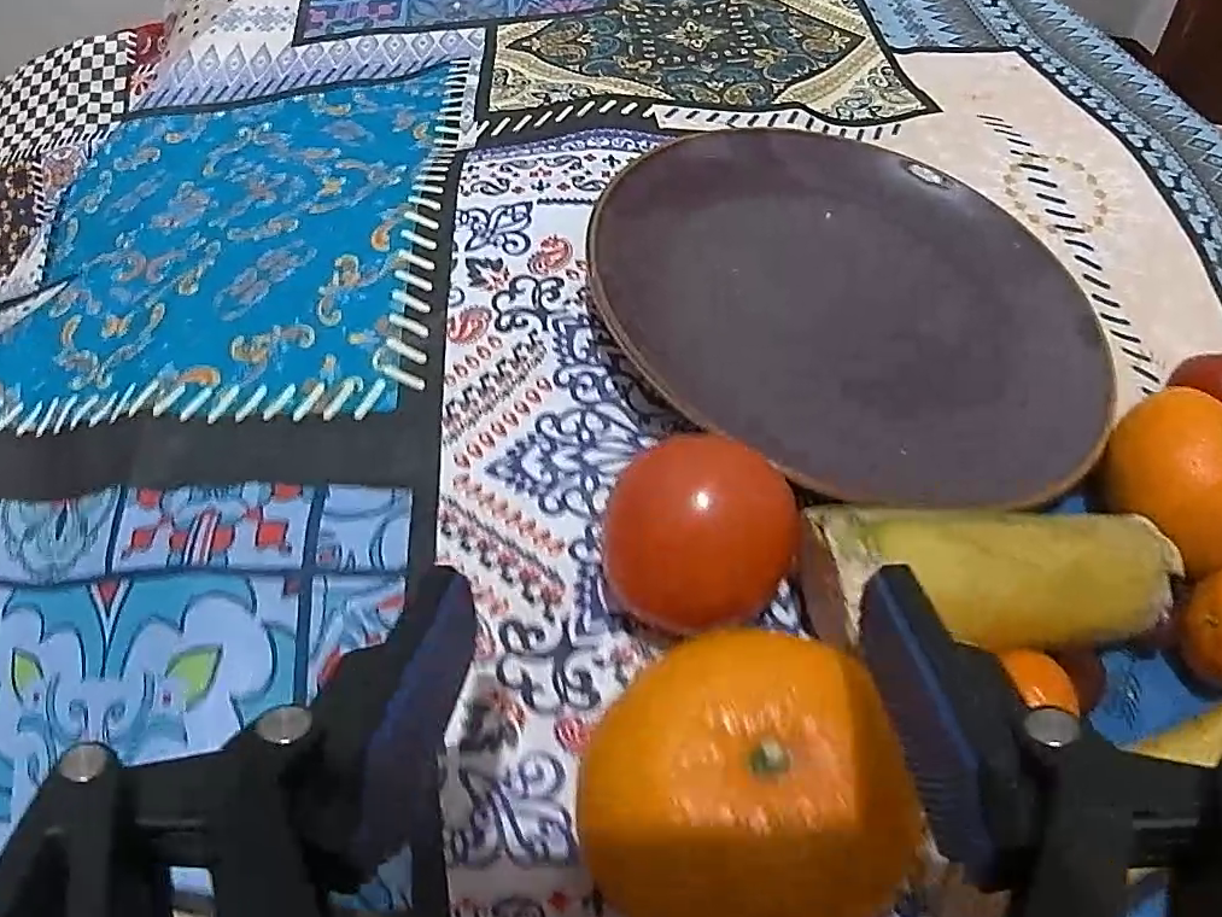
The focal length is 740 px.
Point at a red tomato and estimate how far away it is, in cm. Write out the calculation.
Location: (702, 533)
Edges: (602, 536), (801, 536)
Apparent span = 801 - 602 = 199 px
Real span ~ 4.5 cm
Distance from the camera = focal length * real span / apparent span = 740 * 4.5 / 199 = 16.7 cm
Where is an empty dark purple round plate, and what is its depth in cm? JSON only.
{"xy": [849, 308], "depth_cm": 25.6}
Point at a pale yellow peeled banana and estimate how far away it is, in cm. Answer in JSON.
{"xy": [1019, 583], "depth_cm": 16.0}
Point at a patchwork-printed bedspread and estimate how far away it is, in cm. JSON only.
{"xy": [209, 240], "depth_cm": 25.4}
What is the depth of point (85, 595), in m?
0.156
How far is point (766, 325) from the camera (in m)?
0.243
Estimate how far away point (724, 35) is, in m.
0.395
